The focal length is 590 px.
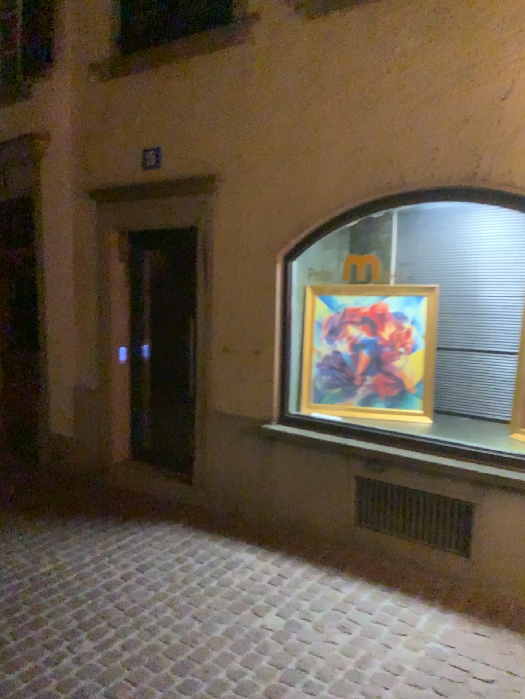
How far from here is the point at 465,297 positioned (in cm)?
403

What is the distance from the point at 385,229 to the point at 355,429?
1.44 meters

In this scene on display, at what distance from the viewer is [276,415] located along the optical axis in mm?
3922

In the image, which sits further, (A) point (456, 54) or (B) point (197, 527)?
(B) point (197, 527)

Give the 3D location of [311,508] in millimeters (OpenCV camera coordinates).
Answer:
(322, 1064, 3758)

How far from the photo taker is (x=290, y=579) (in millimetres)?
3221

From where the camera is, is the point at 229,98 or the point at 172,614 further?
the point at 229,98

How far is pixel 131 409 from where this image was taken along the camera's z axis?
4.96 metres

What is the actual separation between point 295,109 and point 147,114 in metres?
1.31

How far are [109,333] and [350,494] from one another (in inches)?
93.5

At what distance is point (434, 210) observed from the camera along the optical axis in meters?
4.07

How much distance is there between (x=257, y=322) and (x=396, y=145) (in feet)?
4.60

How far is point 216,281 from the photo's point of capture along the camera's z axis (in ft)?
13.4

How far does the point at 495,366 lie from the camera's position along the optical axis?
3910 mm

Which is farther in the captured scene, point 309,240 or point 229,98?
point 229,98

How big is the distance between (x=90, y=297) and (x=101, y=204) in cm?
77

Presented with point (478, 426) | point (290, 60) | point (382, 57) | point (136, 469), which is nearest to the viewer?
point (382, 57)

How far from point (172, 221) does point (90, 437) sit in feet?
6.42

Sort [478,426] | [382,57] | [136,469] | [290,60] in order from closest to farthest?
[382,57] → [290,60] → [478,426] → [136,469]

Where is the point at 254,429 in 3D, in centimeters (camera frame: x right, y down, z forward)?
(-5, 59, 397)

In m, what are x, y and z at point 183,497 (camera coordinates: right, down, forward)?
(-0.58, 1.16, 4.38)

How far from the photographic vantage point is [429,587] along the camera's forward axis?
3105 mm

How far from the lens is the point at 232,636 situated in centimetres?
273
